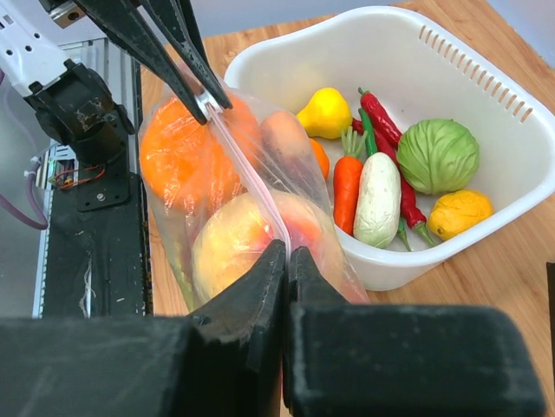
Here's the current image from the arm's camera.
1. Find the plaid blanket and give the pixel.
This image doesn't seem to have a plaid blanket in it.
2. Locate a green cabbage and estimate the distance from the camera (centimetres).
column 437, row 155, 42.6 cm
